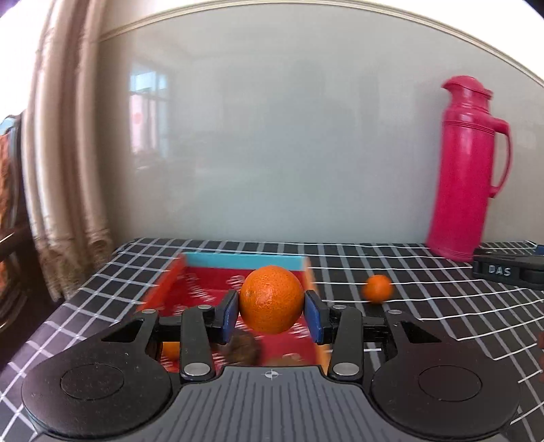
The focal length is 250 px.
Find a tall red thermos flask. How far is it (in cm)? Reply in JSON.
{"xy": [469, 128], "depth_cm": 34.4}
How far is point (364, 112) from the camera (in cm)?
45.5
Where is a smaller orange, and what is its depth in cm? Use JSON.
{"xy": [378, 289], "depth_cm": 30.8}
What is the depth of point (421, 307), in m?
0.306
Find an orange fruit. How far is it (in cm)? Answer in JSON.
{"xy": [271, 304], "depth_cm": 11.9}
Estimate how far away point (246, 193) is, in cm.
53.1
